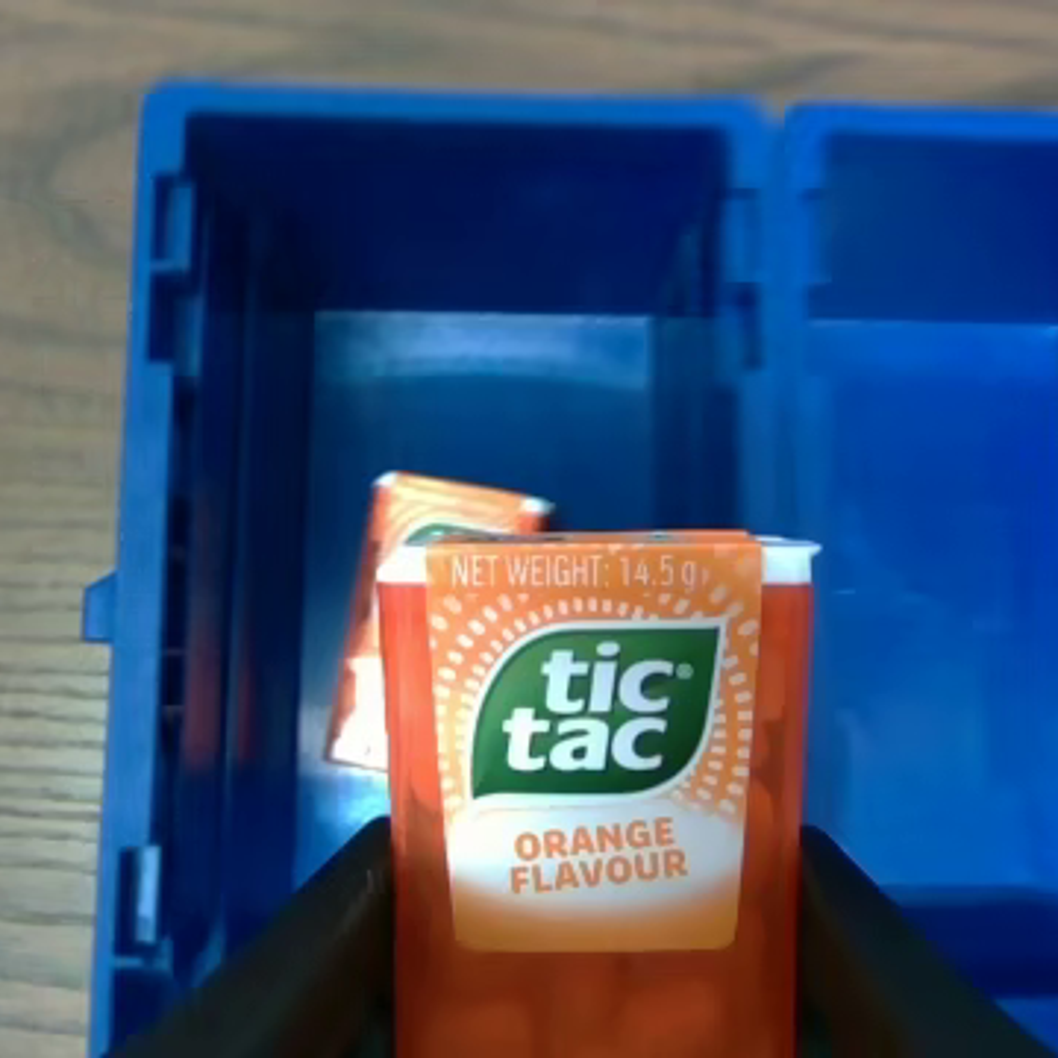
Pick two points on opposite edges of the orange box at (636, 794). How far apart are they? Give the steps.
Real size ≈ 3.5 cm
Edges: (392, 794), (800, 794)
Size in the image = 800 - 392 = 408 px
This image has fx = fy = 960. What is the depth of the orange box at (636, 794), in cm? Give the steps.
Depth = focal length × real size / size in the image = 960 × 3.5 / 408 = 8.2 cm
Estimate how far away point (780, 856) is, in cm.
8.1
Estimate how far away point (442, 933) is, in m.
0.08
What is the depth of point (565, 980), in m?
0.08
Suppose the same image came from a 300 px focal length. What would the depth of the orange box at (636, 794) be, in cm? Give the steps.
Depth = focal length × real size / size in the image = 300 × 3.5 / 408 = 2.6 cm
